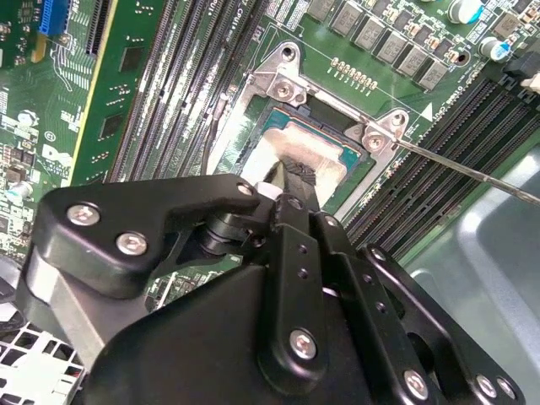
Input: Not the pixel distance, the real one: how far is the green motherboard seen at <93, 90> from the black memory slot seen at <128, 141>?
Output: Just about 4.4 cm.
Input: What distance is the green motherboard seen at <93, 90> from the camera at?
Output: Maybe 11.3 cm.
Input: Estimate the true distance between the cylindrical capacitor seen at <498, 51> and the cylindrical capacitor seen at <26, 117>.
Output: About 20.1 cm apart.
